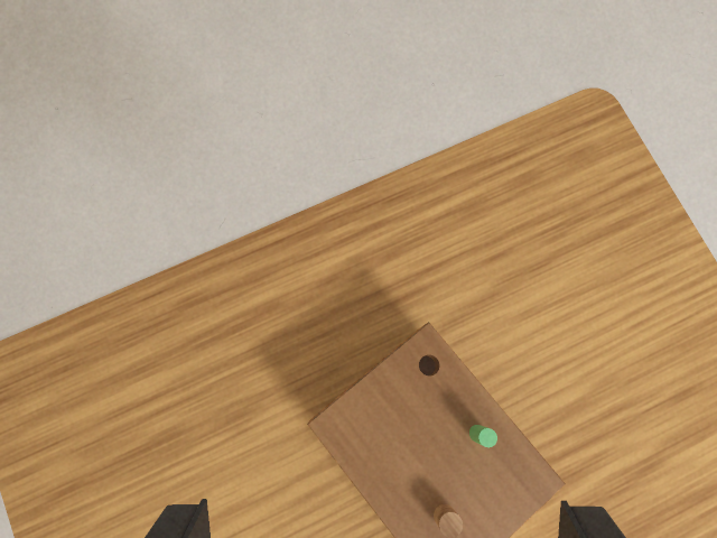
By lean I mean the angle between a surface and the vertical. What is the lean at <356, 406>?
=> 90°
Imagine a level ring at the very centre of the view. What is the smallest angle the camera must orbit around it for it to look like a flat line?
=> 78°
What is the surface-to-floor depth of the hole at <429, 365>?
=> 1 cm
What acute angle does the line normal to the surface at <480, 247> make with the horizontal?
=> 90°
